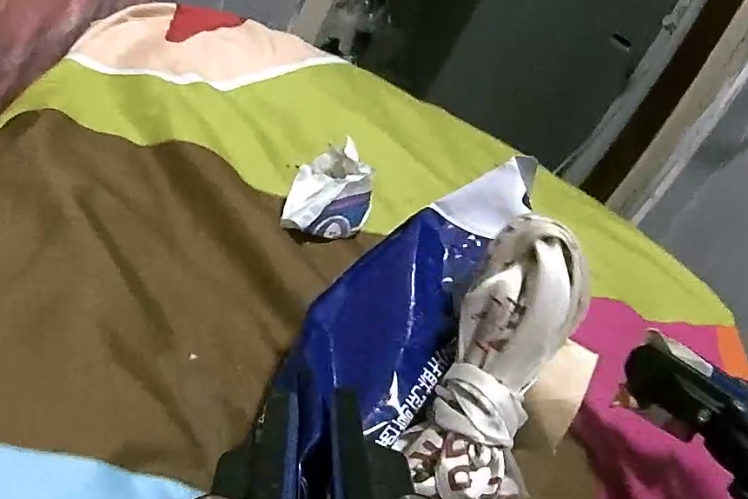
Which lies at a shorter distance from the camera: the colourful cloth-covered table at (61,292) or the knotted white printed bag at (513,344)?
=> The knotted white printed bag
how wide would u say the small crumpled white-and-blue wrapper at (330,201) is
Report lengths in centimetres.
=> Approx. 3.4cm
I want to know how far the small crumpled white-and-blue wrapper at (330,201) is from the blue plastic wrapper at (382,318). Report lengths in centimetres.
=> Approx. 8.8cm
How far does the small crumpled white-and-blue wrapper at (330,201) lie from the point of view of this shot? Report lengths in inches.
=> Approx. 8.4in
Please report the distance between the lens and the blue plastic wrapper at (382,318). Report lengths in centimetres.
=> Approx. 13.5cm
